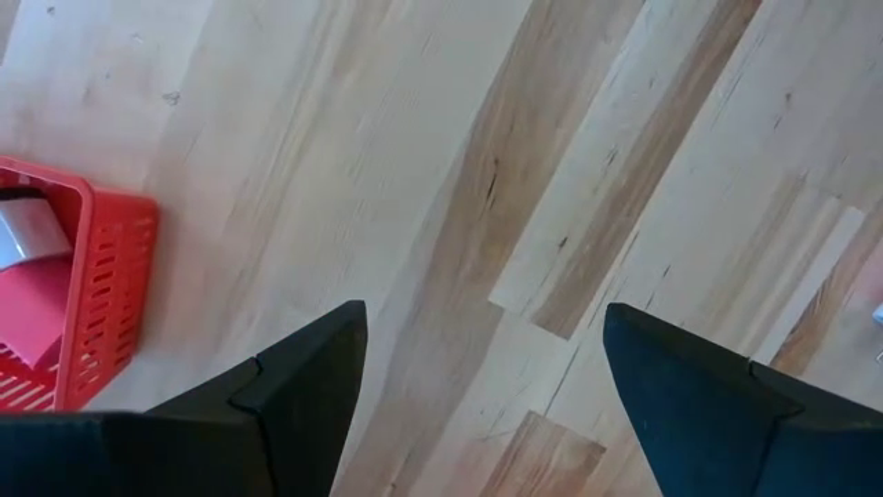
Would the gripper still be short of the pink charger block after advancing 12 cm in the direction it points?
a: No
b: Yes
a
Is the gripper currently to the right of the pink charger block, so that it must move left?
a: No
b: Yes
b
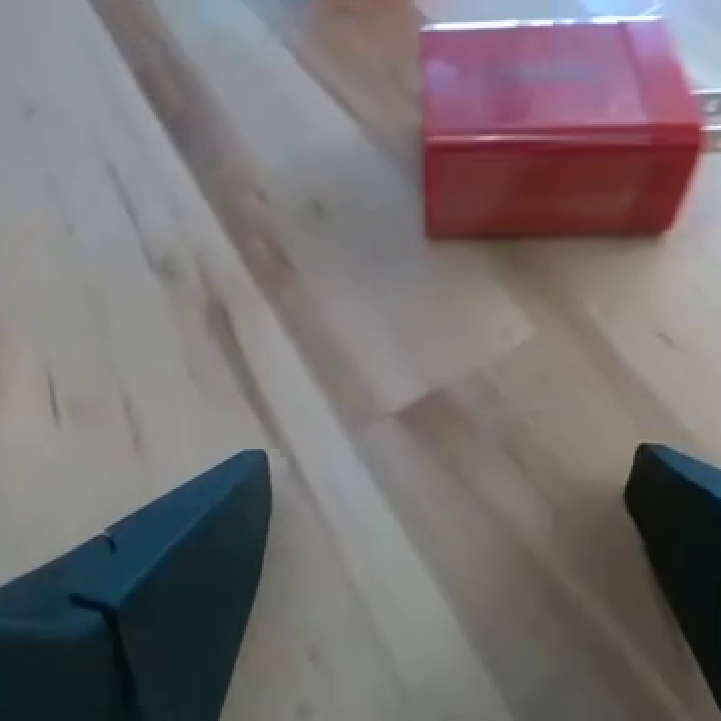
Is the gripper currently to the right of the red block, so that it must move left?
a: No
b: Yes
a
